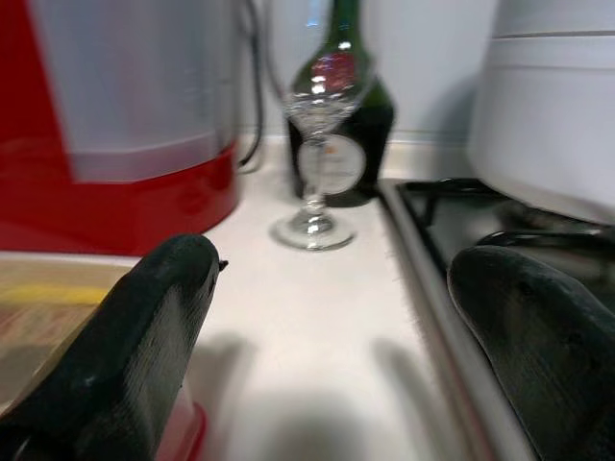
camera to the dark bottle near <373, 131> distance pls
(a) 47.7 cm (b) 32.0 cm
(b)
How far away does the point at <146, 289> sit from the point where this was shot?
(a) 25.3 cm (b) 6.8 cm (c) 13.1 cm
(b)
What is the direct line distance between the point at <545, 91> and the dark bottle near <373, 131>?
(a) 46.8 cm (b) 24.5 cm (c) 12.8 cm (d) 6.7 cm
(c)
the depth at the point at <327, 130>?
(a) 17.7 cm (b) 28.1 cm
(b)
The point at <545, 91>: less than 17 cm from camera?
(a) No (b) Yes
(a)
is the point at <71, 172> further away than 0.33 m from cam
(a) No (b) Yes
(a)
